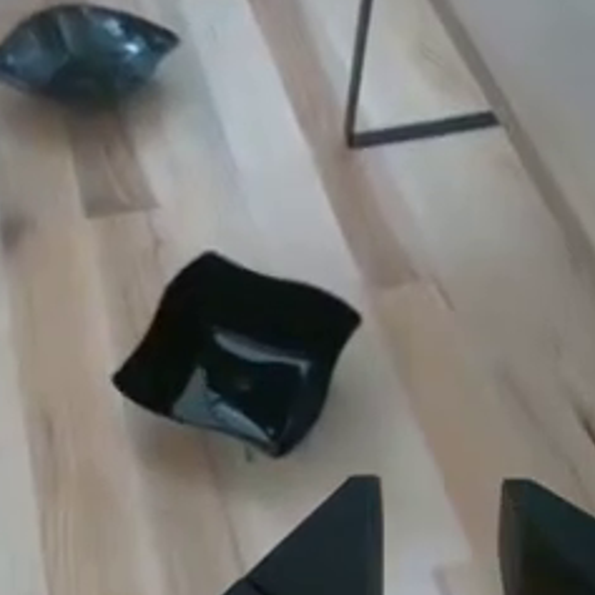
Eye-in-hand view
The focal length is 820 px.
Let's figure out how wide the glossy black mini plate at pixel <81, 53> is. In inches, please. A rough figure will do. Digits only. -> 3
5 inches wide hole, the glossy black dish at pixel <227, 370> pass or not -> yes
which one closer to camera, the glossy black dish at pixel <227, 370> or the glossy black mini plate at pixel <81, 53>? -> glossy black dish
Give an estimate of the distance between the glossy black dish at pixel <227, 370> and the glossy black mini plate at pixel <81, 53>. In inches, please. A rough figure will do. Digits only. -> 9
